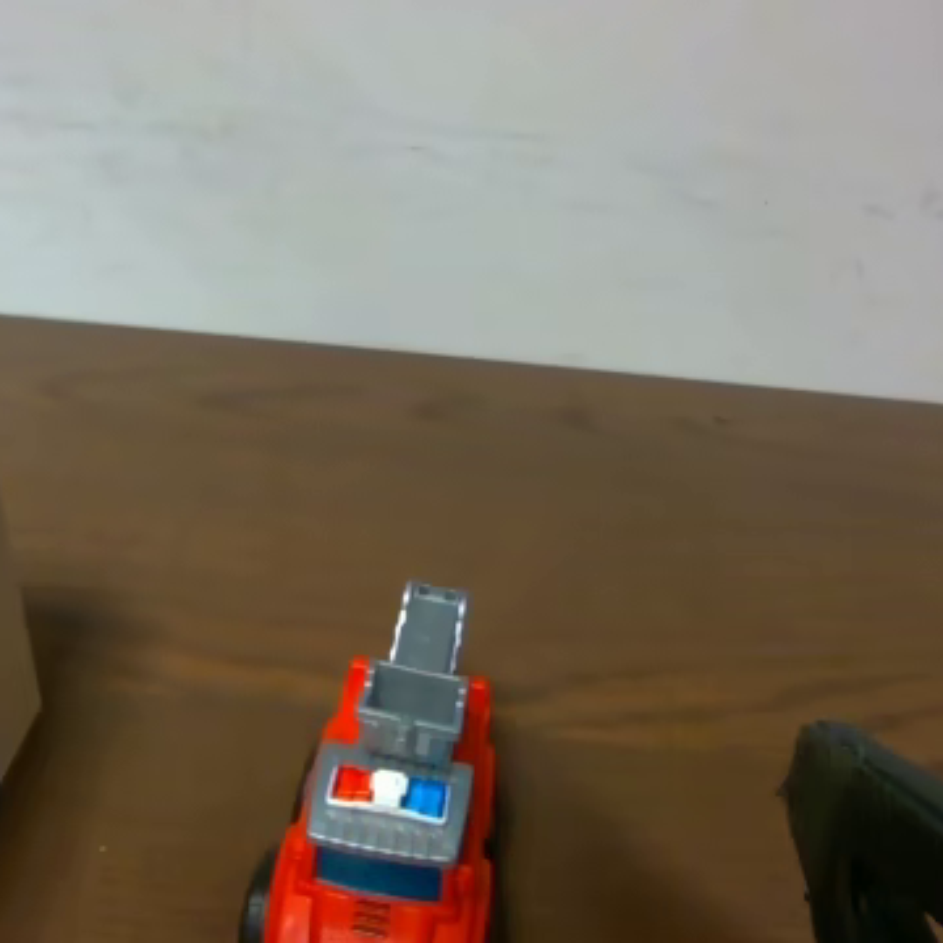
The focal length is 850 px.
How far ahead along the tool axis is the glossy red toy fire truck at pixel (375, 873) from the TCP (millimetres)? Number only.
78
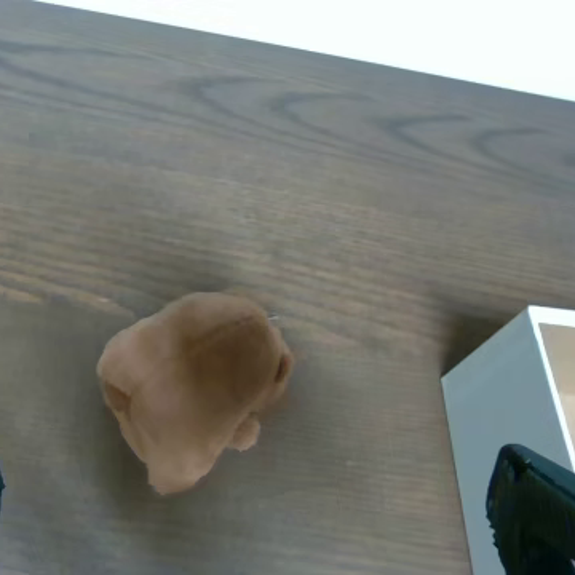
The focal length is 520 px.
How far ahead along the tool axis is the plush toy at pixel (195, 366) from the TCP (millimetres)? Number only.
143
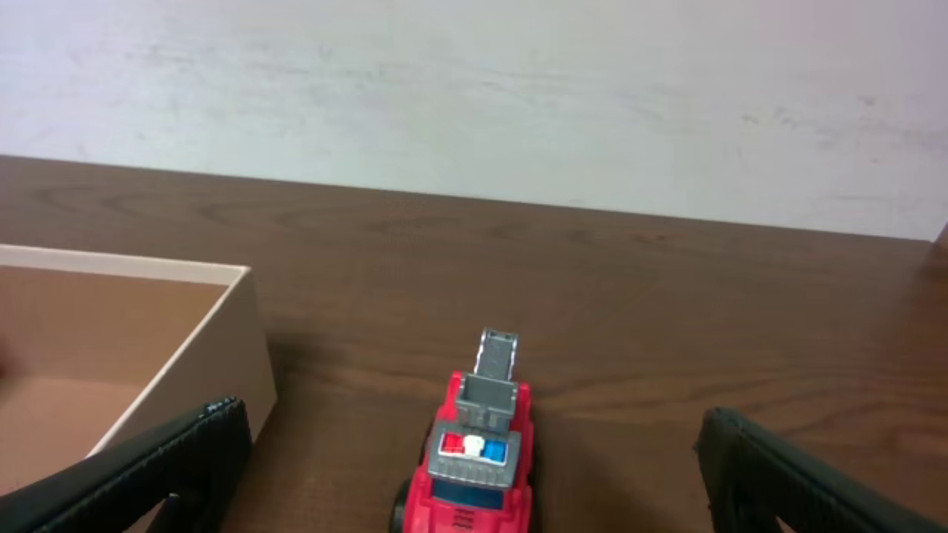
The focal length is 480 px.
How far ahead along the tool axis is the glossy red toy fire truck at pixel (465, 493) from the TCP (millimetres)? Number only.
78
